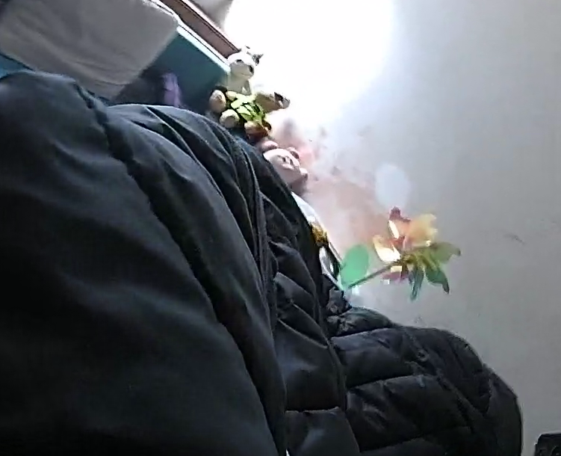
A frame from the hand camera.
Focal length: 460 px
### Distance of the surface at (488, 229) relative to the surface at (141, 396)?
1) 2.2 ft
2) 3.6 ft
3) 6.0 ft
3)

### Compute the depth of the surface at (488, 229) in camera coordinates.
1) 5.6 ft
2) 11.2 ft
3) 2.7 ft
1)

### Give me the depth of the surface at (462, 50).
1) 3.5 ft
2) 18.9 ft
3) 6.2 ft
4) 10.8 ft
3)

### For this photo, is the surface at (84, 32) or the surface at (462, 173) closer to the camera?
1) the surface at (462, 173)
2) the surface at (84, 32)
2)

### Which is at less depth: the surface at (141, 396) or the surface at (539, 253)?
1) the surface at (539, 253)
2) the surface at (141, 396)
2)

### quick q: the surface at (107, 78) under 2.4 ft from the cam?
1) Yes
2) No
2)

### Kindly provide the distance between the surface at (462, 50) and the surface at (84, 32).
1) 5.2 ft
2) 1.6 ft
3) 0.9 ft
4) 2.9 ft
1)

